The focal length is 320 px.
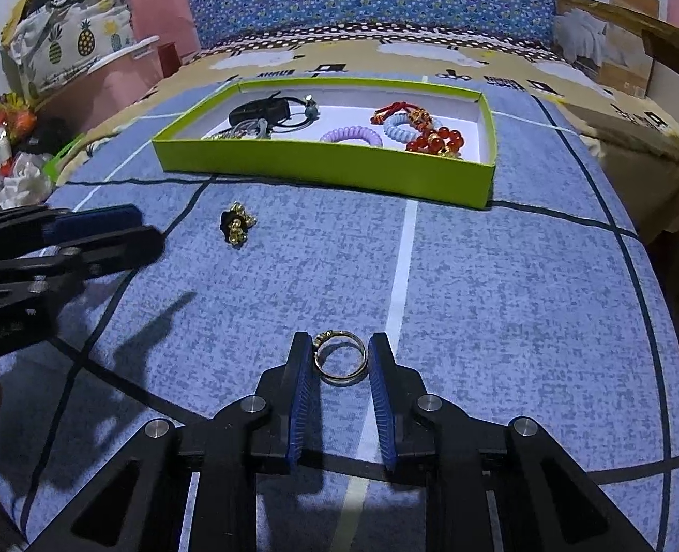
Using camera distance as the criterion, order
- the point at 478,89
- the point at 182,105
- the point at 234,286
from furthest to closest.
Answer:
the point at 182,105 > the point at 478,89 > the point at 234,286

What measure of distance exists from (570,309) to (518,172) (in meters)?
0.125

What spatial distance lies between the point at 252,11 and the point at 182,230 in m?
1.457

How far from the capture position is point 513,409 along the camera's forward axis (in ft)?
0.356

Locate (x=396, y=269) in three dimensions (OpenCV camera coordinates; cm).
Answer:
(2.9, -0.3, 16.1)

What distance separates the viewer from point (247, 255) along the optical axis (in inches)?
6.91

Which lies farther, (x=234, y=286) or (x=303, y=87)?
(x=303, y=87)

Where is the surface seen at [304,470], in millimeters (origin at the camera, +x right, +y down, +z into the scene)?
(-13, 72, 102)

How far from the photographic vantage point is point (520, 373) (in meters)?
0.118

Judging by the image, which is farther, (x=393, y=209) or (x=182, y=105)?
(x=182, y=105)

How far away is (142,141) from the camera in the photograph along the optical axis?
12.55 inches

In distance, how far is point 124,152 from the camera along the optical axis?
306 millimetres

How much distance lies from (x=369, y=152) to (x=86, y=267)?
0.162 m

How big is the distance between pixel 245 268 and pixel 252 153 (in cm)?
9.1

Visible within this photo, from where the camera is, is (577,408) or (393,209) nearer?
(577,408)

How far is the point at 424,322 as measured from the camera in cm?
14.0

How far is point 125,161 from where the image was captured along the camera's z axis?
0.944ft

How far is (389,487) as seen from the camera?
9.6cm

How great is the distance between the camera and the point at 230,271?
0.169 m

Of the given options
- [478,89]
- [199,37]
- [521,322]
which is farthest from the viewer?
[199,37]

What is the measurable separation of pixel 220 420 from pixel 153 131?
40.8cm

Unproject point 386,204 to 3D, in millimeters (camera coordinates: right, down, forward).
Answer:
(29, -45, 194)

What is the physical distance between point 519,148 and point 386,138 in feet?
0.396
